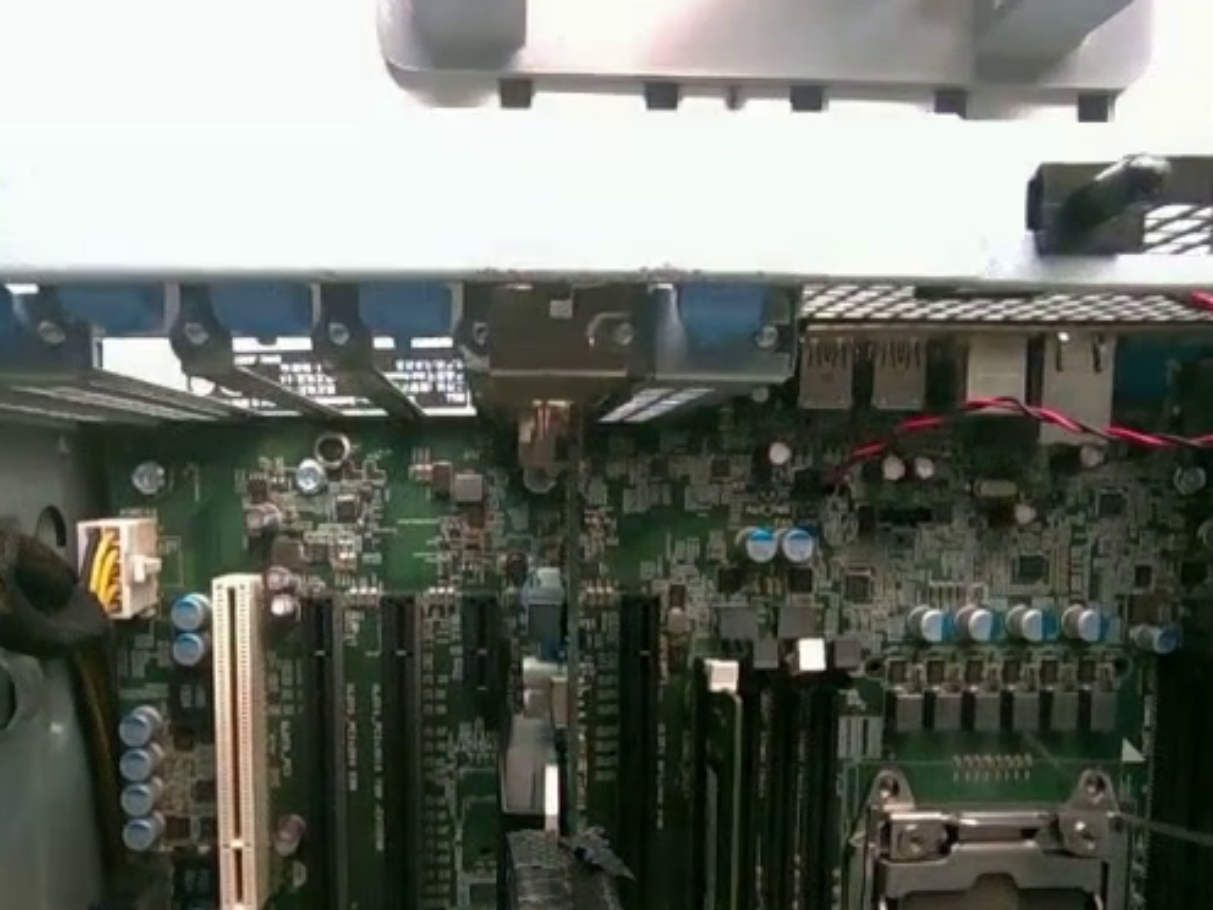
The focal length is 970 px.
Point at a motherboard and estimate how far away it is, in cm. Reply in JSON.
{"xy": [813, 661], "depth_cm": 23.3}
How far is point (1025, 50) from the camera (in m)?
0.25
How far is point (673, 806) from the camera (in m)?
0.25
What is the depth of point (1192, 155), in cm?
9.7
